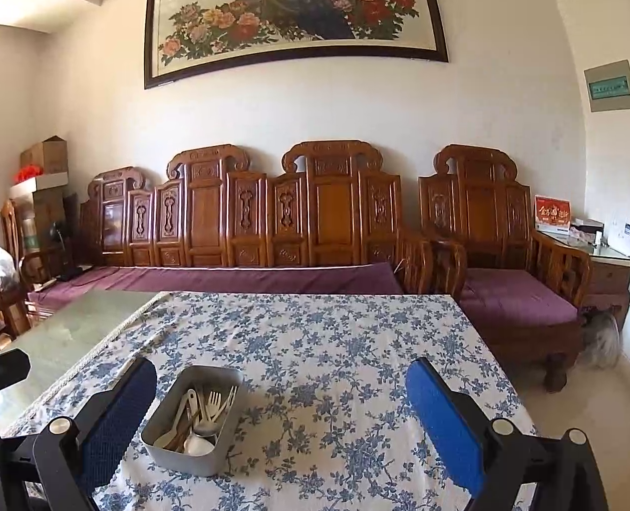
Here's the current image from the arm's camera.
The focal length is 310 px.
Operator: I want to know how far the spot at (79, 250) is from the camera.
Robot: 174 centimeters
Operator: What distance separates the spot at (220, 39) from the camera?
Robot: 143 centimeters
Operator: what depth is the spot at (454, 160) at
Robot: 149 centimeters
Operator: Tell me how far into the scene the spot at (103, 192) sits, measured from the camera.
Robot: 171 centimeters
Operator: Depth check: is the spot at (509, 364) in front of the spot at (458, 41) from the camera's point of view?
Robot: yes
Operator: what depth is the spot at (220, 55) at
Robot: 146 centimeters
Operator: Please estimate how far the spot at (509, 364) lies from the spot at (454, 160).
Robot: 105 centimeters
